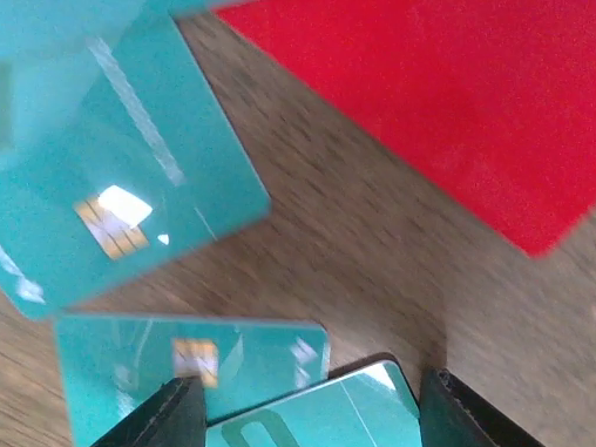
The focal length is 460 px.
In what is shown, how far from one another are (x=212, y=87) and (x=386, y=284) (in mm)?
43

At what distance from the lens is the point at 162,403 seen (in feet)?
0.26

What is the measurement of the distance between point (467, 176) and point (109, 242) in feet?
0.20

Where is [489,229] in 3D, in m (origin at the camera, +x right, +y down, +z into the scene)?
(0.032, 0.001, 0.076)

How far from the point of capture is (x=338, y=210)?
0.248 ft

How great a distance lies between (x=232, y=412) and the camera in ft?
0.30

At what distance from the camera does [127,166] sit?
7.4 cm

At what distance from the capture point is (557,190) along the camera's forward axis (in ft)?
0.24

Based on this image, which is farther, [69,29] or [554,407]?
[554,407]

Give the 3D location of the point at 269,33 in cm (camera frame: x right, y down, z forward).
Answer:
(-0.4, -2.7, 6.7)

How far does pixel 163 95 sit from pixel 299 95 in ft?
0.07

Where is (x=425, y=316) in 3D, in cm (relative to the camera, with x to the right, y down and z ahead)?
(2.3, 1.7, 8.2)

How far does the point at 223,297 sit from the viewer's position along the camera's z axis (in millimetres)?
82

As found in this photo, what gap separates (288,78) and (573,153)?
0.05m

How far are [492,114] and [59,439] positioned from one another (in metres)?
0.10

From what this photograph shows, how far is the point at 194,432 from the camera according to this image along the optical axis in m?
0.09

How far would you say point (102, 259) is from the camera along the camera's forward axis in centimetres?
8.0

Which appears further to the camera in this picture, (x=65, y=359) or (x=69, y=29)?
(x=65, y=359)

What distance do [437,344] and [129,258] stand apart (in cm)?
5.7

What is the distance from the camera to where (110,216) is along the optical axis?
0.254 feet
